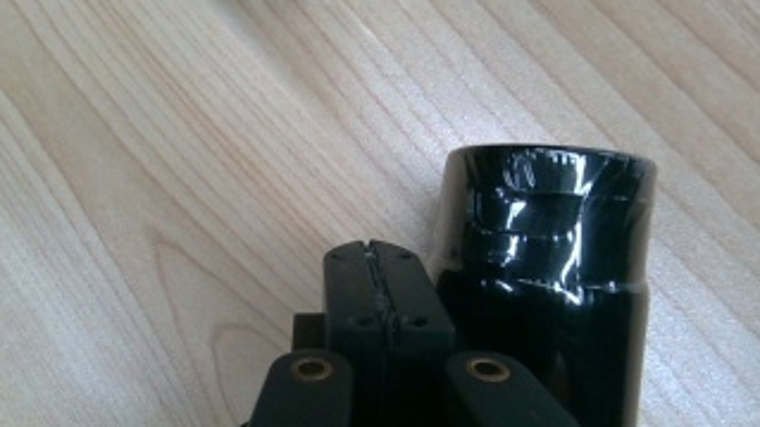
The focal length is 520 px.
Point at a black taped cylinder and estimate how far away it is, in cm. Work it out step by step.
Position in the image: (539, 249)
Opposite edges: (437, 285), (647, 307)
Size in pixels = √((647 − 437)² + (307 − 285)²) = 211 px
True size ≈ 3.1 cm
Depth = focal length × true size / size in pixels = 520 × 3.1 / 211 = 7.6 cm
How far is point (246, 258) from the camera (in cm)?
13.3
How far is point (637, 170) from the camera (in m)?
0.076
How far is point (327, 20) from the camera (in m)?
0.134
